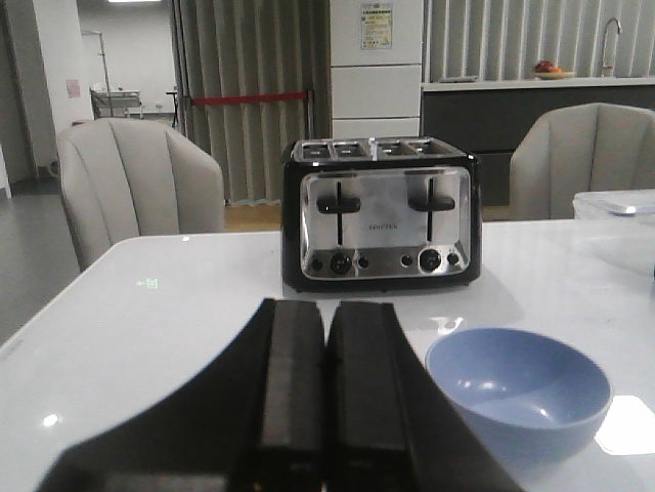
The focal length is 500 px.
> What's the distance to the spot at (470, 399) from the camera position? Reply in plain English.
Looking through the camera, the spot at (470, 399) is about 0.432 m away.
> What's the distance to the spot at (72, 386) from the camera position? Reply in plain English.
Looking through the camera, the spot at (72, 386) is about 0.476 m away.
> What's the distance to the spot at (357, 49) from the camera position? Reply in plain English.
Looking through the camera, the spot at (357, 49) is about 3.225 m away.
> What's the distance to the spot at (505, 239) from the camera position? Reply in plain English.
Looking through the camera, the spot at (505, 239) is about 0.859 m away.
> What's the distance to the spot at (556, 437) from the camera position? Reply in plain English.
Looking through the camera, the spot at (556, 437) is about 0.329 m away.
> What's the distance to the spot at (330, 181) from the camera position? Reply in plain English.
Looking through the camera, the spot at (330, 181) is about 0.615 m away.
